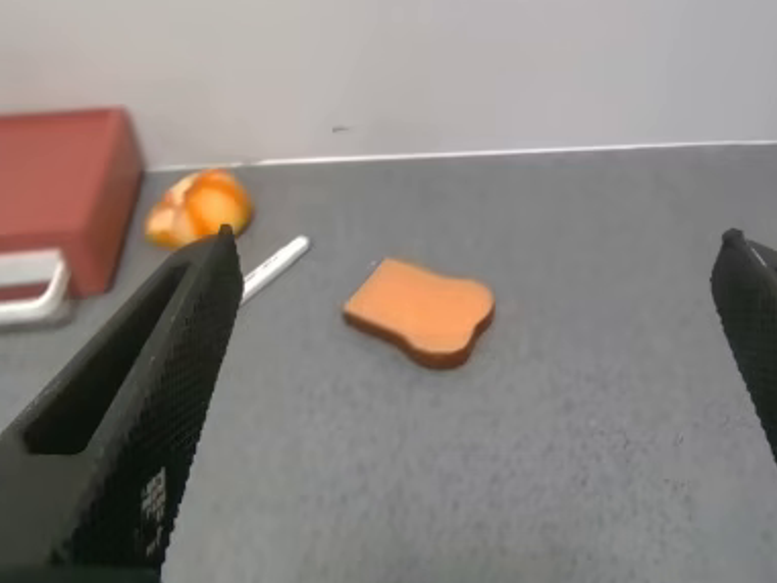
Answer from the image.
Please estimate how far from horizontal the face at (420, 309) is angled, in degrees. Around 1 degree.
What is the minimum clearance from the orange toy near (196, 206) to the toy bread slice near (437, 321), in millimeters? Around 154 millimeters.
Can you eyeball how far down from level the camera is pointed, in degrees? Around 44 degrees.
